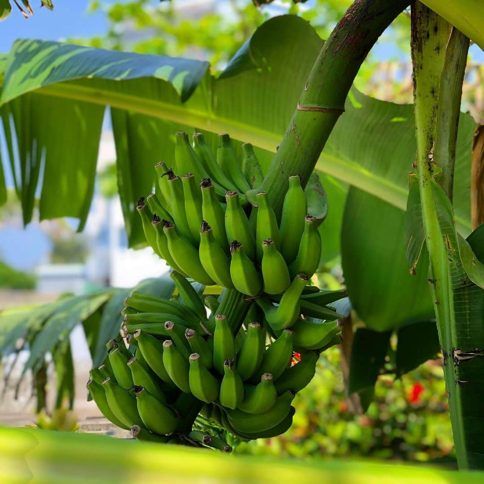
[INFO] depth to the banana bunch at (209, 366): 114.2 cm
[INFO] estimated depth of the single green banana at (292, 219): 115.8 cm
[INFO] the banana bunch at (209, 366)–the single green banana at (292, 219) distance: 22.6 cm
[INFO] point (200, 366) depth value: 110.7 cm
